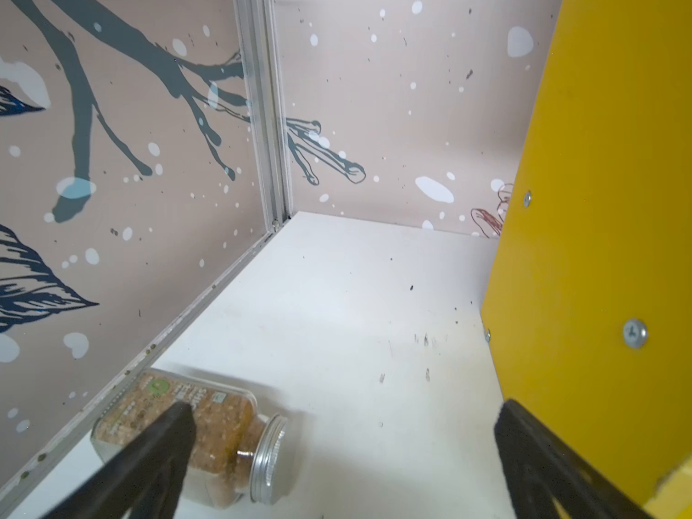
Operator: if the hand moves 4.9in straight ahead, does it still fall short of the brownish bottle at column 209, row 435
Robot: No.
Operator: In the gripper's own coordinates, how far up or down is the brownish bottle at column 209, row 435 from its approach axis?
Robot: 9.0cm down.
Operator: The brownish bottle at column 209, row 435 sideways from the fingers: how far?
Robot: 7.6cm left.
